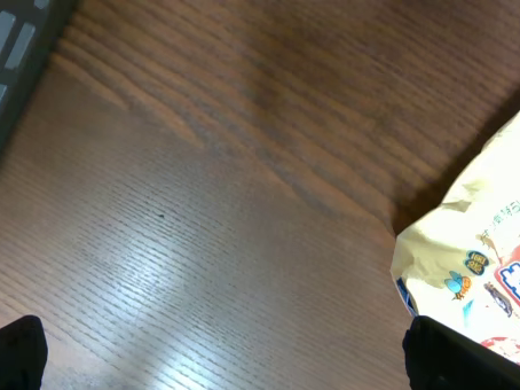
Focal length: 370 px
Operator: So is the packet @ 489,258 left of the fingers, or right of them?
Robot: Right.
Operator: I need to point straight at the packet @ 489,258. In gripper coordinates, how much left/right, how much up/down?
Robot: Right 16.4 cm and down 5.4 cm.
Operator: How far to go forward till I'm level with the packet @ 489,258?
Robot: 11.8 cm.
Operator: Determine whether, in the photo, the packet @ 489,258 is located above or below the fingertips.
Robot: Above.
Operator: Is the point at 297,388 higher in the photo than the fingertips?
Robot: No.
